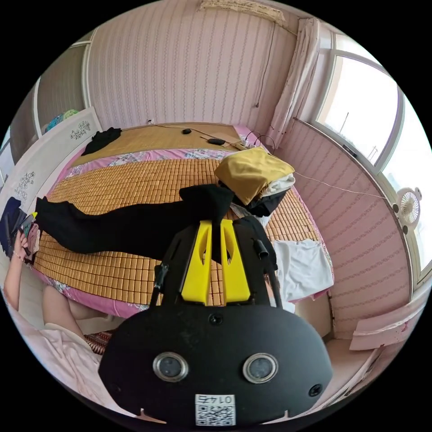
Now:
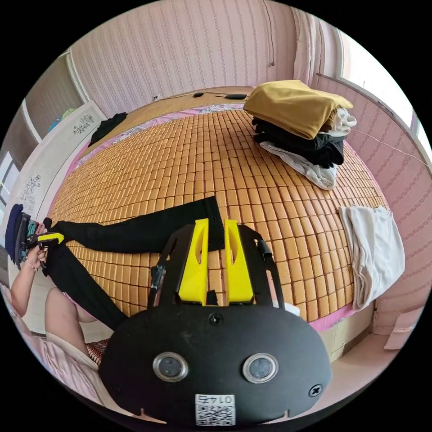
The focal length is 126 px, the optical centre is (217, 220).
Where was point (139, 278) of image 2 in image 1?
[142, 277]
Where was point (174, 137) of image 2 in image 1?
[164, 181]
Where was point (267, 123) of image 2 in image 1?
[226, 186]
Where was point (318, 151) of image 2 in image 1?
[253, 209]
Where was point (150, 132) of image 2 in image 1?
[144, 167]
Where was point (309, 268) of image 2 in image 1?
hidden
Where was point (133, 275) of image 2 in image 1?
[138, 275]
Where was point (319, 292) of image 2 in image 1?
hidden
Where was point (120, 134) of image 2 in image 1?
[115, 157]
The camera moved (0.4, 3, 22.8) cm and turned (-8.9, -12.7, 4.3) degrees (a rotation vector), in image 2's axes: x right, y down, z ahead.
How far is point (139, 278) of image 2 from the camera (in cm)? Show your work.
Match in image 1: (142, 277)
Lens distortion: too large to triangulate
Depth ≈ 21.6 cm
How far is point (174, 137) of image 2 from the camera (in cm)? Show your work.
Match in image 1: (164, 181)
Lens distortion: too large to triangulate
Depth ≈ 43.0 cm
